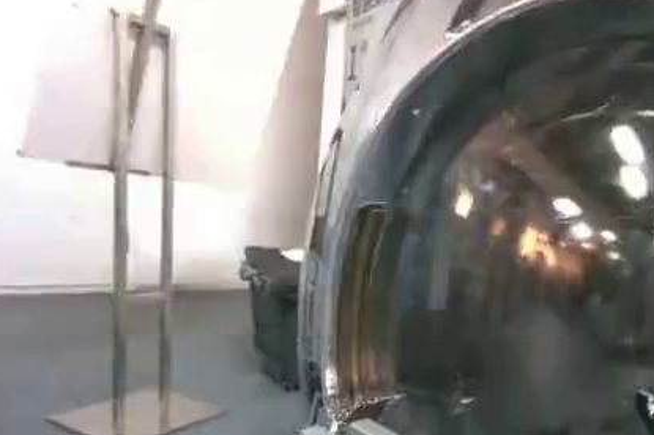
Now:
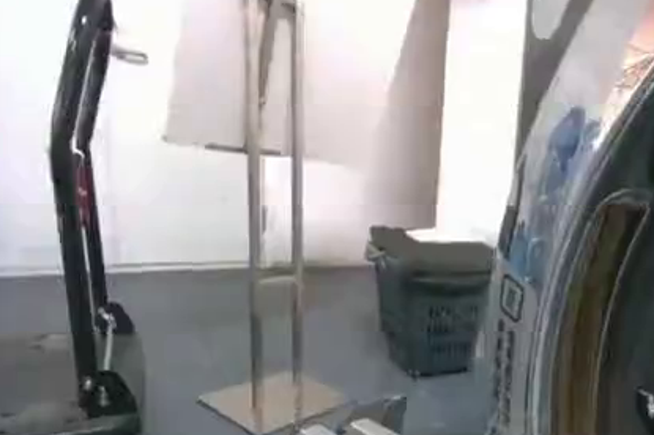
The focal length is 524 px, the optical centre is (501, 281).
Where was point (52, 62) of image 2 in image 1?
out of view
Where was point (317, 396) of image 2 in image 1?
[185, 410]
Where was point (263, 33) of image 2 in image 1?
[135, 59]
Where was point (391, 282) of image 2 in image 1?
[265, 300]
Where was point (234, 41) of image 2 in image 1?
[102, 64]
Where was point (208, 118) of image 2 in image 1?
[71, 135]
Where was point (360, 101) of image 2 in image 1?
[234, 127]
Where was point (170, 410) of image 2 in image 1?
[16, 431]
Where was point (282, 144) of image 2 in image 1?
[153, 164]
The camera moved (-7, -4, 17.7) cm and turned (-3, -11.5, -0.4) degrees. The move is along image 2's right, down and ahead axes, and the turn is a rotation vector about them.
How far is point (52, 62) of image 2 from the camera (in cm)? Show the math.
In image 1: out of view, so can't triangulate
Depth ≈ 229.9 cm
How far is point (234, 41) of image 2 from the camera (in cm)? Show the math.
In image 1: (102, 64)
Lens distortion: small
With the camera's turn undone = (102, 64) rotated by (3, 11.5, 0.4) degrees = (243, 57)
Parallax in y = 57 - 41 = 16 px
Pixels from centre = 57 - 281 = -224 px
Depth = (focal length * move down - pixels from centre * move ahead) / parallax = (524 * (-4) - (-224) * 17.7) / 16 = (-2096 - (-3964.8)) / 16 = 1868.8 / 16 = 116.8 cm
